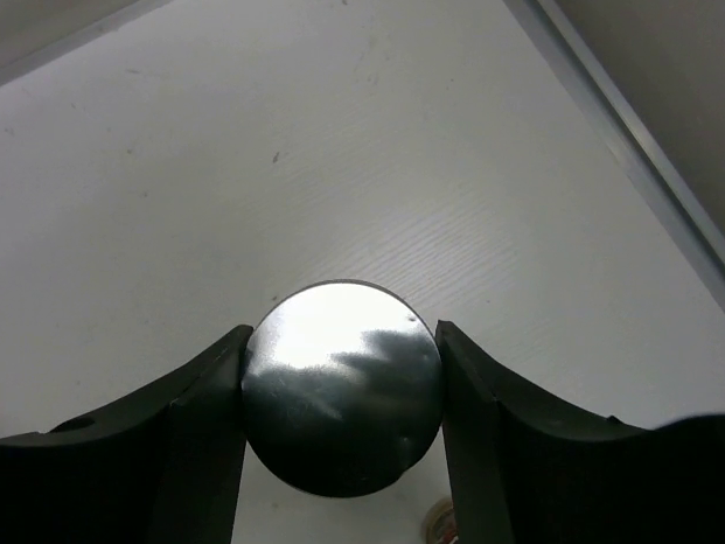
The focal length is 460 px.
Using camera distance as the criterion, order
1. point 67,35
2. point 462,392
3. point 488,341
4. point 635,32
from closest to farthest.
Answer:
point 462,392, point 488,341, point 635,32, point 67,35

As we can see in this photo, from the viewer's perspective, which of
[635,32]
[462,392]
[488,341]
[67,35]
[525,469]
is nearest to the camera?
[525,469]

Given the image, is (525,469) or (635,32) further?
(635,32)

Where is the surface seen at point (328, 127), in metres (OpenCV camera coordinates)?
(-0.022, -0.094, 0.299)

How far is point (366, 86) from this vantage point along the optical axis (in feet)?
0.996

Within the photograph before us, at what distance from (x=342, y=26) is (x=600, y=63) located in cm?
18.6

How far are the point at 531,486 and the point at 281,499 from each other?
0.233 meters

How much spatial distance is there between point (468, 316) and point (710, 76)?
200 mm

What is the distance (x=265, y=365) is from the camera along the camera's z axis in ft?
0.374

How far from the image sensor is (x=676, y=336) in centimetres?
27.3

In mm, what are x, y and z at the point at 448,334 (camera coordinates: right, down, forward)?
(24, 17, 128)

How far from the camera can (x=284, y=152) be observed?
0.296 meters

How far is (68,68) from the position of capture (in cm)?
30.8

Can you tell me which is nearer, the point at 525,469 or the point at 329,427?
the point at 525,469

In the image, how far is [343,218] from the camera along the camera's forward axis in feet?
0.943

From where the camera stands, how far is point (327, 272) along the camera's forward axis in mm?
281

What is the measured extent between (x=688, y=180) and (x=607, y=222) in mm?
75

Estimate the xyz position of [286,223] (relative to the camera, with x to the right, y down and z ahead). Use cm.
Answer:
(-4.7, -3.0, 28.7)

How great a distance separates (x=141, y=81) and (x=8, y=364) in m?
0.198

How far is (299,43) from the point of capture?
1.017 feet

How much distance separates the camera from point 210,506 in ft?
0.310

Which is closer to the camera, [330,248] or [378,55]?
[330,248]

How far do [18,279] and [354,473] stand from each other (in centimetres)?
27.7
